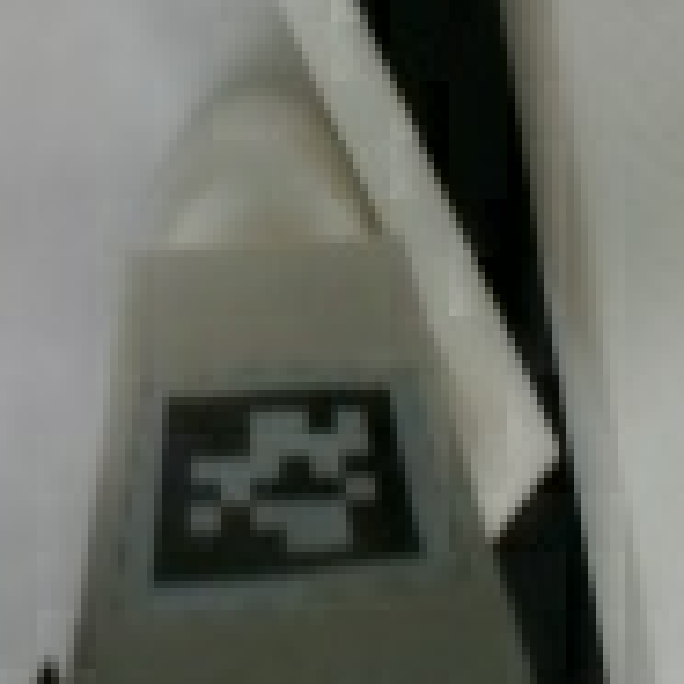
* **the surface at (496, 415) depth value (centimetres):** 14.7
* **straight-line distance the surface at (47, 562) to the surface at (275, 91) (centimetres):** 4.9
* **shallower of the surface at (606, 143) and the surface at (415, 3):** surface at (606, 143)
* **the surface at (47, 562) depth estimate (centimetres):** 16.2
* **lens-to-surface at (268, 224) distance (centimetres):** 14.5
* **Distance (the surface at (606, 143), the surface at (650, 496)) (centimetres):** 2.5
